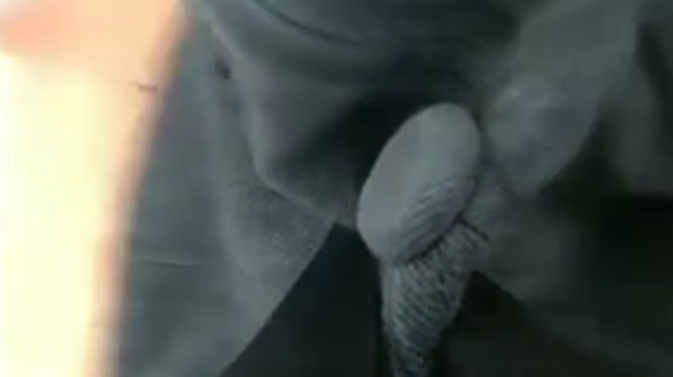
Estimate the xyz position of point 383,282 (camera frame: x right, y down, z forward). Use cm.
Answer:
(0.5, 1.0, 8.8)

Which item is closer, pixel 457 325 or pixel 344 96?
pixel 457 325

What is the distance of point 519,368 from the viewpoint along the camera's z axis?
0.068 metres

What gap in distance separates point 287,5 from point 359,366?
0.192ft

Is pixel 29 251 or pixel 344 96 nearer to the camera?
pixel 344 96

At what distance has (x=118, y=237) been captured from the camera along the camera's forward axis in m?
0.279

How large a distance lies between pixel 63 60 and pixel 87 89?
18mm

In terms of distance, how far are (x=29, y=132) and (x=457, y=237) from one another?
0.255 metres

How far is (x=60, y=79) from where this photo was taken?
294 mm

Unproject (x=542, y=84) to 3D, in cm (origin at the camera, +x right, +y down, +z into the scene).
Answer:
(2.4, -1.2, 9.1)

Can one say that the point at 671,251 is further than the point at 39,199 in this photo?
No

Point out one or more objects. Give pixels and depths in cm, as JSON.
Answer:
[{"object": "grey-green knit hat", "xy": [485, 58], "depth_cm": 10.7}, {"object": "wooden table", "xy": [44, 156], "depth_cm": 29.8}]

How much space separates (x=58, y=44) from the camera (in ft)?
0.968

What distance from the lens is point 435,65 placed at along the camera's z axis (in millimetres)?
109

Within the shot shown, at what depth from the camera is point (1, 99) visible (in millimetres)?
309

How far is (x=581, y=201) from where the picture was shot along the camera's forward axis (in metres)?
0.159

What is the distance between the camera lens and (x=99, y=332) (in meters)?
0.284

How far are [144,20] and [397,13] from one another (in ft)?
0.625
